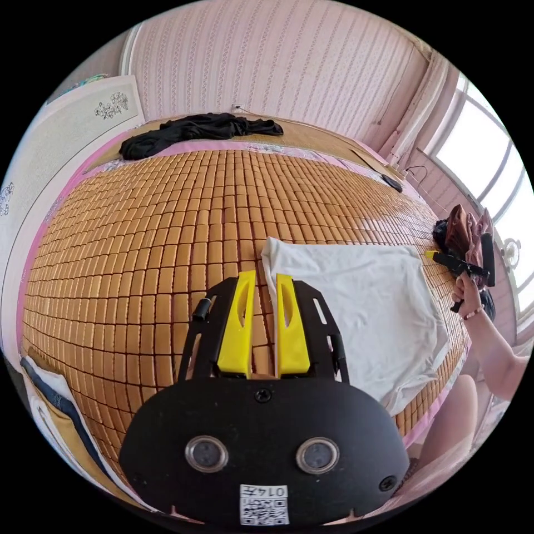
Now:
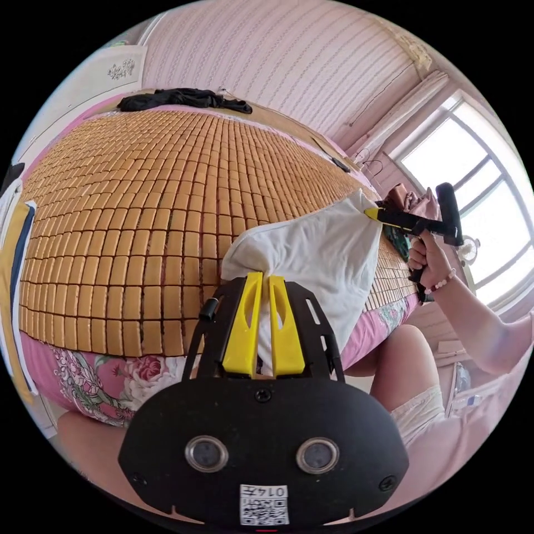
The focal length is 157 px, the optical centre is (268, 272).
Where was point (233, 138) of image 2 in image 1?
[293, 195]
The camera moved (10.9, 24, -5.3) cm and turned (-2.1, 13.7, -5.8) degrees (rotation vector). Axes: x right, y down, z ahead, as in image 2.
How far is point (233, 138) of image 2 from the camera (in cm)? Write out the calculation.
Same point in image 1: (293, 195)
Lens distortion: too large to triangulate
Depth ≈ 38.4 cm
